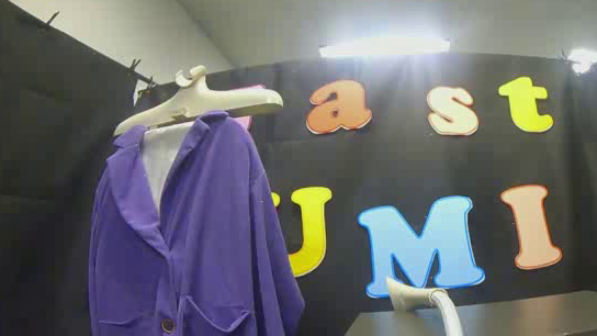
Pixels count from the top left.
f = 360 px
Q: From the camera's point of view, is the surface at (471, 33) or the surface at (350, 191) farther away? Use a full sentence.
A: Between the surface at (350, 191) and the surface at (471, 33), the object deeper in the scene is the surface at (471, 33).
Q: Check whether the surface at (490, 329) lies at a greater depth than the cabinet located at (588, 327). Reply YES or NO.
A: YES
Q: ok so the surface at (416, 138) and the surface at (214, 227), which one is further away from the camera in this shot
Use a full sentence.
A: Comparing the surface at (214, 227) and the surface at (416, 138), the more distant object is the surface at (416, 138).
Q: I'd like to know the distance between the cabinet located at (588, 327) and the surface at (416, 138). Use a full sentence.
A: The distance of the cabinet located at (588, 327) from the surface at (416, 138) is about 34.1 inches.
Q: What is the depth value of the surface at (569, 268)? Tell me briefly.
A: The depth at the surface at (569, 268) is 31.4 inches.
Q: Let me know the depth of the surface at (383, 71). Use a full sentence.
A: The camera sees the surface at (383, 71) at a depth of 49.7 inches.
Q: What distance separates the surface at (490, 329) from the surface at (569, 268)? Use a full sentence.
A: Going straight from the surface at (490, 329) to the surface at (569, 268) covers 25.6 inches.
